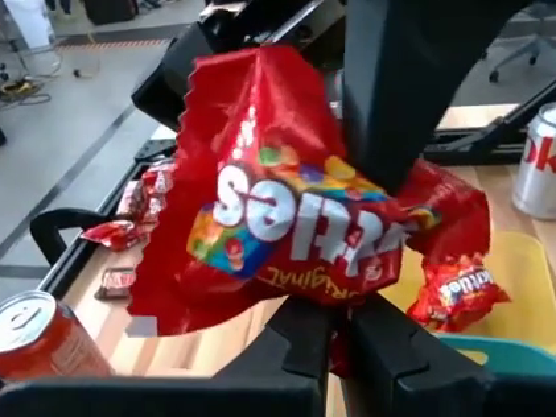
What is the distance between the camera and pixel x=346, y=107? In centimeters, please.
about 9.0 cm
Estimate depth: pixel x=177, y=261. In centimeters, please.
about 9.6 cm
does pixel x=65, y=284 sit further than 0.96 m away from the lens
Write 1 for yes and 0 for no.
0
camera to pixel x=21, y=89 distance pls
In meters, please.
about 3.730 m
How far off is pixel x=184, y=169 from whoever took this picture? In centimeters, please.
about 9.5 cm
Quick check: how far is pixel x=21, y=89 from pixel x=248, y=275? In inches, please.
about 171.9 in
